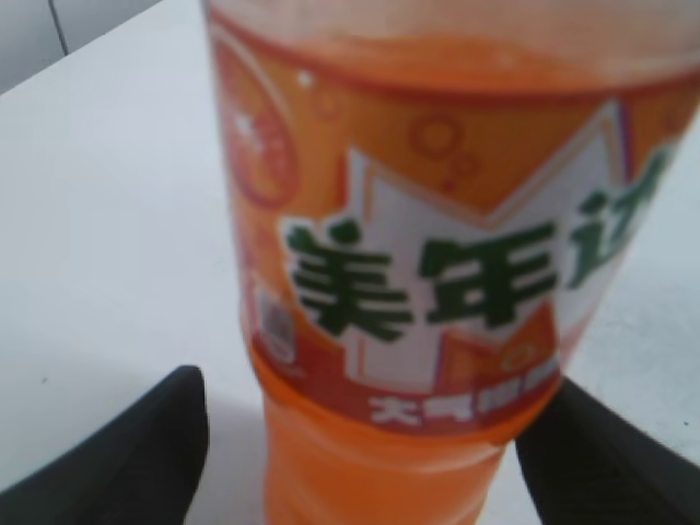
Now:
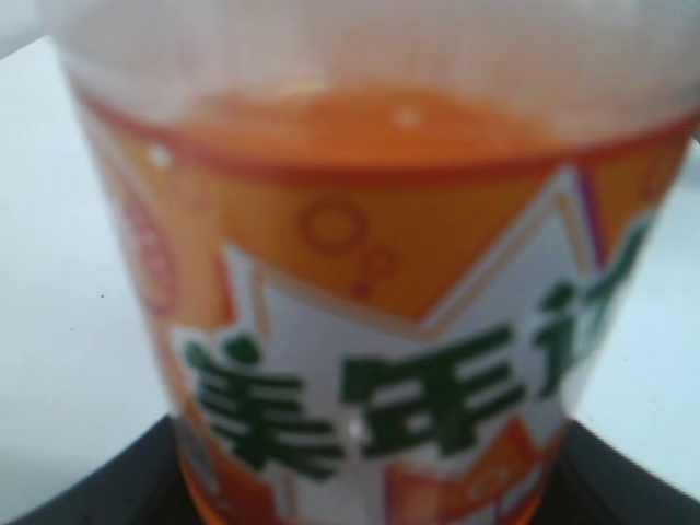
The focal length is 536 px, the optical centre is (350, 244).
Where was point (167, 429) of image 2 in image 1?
on the gripper
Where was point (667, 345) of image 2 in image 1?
out of view
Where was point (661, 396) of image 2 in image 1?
out of view
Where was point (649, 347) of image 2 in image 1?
out of view
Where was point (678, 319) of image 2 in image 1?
out of view
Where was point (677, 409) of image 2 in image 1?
out of view
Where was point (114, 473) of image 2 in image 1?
on the gripper
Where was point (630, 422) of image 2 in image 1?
out of view
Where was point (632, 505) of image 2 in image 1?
on the gripper
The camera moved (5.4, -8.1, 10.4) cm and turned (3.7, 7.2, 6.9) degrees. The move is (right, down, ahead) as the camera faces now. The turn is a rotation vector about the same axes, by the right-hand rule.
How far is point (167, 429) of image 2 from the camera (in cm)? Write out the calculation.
Match in image 1: it moves with the camera, so can't triangulate
Depth by eye: about 9.1 cm
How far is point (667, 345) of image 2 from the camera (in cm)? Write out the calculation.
Match in image 1: out of view, so can't triangulate
Depth by eye: about 22.2 cm
